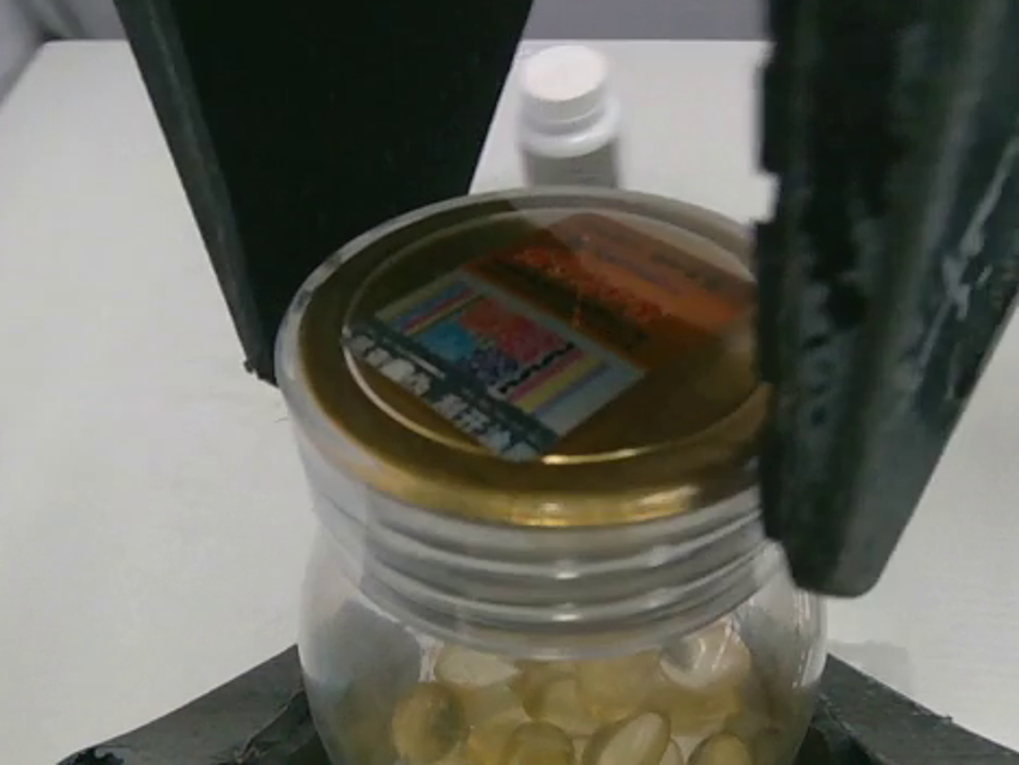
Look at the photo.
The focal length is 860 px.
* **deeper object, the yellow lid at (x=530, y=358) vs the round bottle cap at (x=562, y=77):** the round bottle cap
